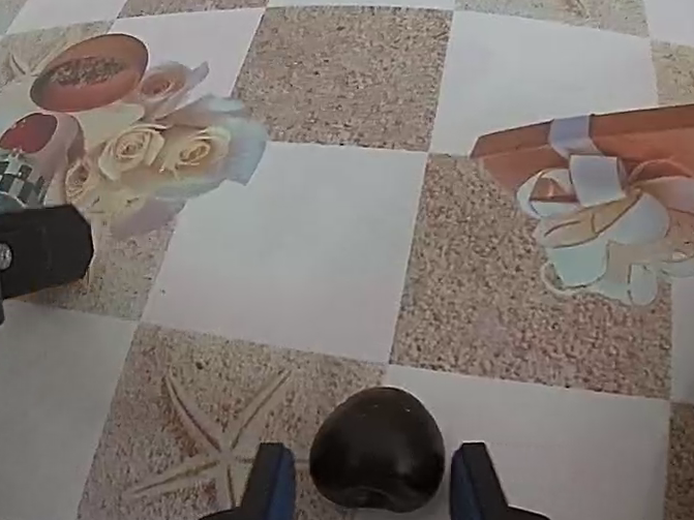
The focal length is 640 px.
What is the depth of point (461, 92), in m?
0.179
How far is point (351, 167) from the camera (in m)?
0.172
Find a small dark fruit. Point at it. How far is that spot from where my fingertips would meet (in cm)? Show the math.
Where the fingertips would meet: pixel (370, 474), depth ≈ 12.9 cm
Small dark fruit: pixel (376, 454), depth ≈ 11.7 cm
Forward = object depth - fingertip depth = 11.7 - 12.9 = -1.2 cm
Right of the fingertips ≈ 0.1 cm
Down from the fingertips ≈ -0.8 cm
Straight-line distance = sqrt(forward^2 + right^2 + down^2) = sqrt((-1.2)^2 + 0.1^2 + (-0.8)^2) = 1.4 cm
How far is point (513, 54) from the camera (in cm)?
18.3
